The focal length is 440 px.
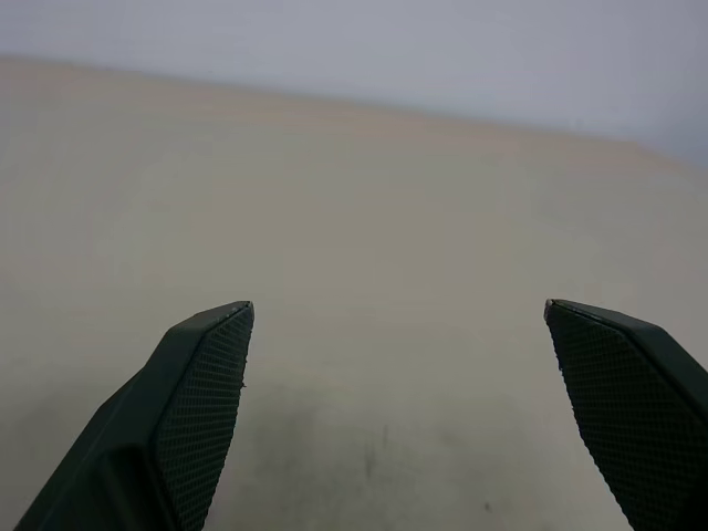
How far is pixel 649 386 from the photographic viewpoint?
70 mm

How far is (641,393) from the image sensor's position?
0.234ft

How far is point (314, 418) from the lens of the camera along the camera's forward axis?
161 mm

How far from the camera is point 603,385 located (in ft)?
0.268

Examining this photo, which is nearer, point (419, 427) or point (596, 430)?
point (596, 430)

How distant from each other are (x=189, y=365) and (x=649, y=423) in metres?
0.075

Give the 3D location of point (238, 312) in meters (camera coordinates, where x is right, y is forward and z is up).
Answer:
(-0.024, 0.095, -0.010)

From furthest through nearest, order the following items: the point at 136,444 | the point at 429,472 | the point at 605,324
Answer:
1. the point at 429,472
2. the point at 605,324
3. the point at 136,444

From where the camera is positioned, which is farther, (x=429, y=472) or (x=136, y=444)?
(x=429, y=472)

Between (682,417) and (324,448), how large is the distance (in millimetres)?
115

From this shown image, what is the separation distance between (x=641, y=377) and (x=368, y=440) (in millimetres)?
105

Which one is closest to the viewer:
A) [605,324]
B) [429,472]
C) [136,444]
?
[136,444]

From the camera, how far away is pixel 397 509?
13.9 centimetres

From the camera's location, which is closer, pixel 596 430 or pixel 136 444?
pixel 136 444

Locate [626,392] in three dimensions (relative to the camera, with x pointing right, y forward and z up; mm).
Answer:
(48, 75, -22)

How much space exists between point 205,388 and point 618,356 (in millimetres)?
73

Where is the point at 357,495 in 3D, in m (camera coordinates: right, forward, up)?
(0.003, 0.142, -0.076)

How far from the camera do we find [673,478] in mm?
65

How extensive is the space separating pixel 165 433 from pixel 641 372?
7.5cm

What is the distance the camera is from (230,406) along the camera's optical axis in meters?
0.088

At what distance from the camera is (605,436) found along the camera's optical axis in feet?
0.264

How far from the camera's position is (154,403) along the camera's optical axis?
63mm
